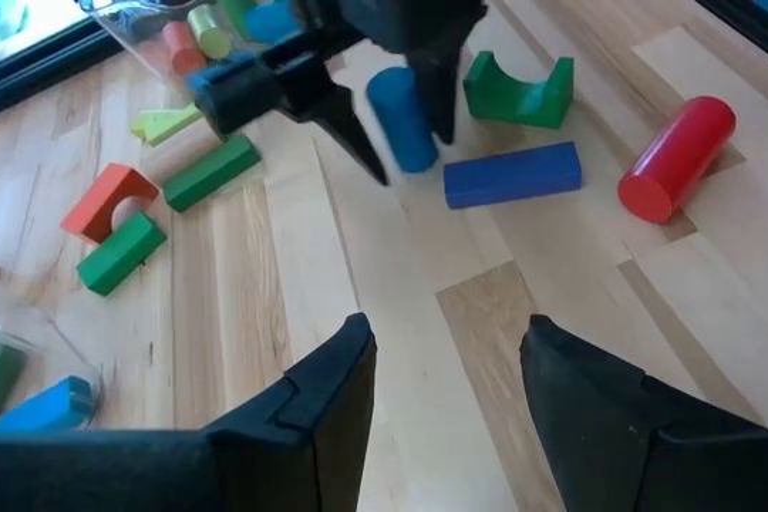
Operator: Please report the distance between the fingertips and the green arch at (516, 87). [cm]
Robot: roughly 23.3cm
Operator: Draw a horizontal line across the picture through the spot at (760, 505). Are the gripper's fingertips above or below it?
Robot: above
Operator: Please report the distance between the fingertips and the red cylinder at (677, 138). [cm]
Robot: roughly 18.4cm
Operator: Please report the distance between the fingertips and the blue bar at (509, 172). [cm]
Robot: roughly 17.1cm
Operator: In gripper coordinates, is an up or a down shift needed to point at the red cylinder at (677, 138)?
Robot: up
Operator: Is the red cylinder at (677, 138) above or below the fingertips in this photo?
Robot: above
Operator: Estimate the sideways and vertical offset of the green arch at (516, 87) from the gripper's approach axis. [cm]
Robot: right 6.1cm and up 5.9cm
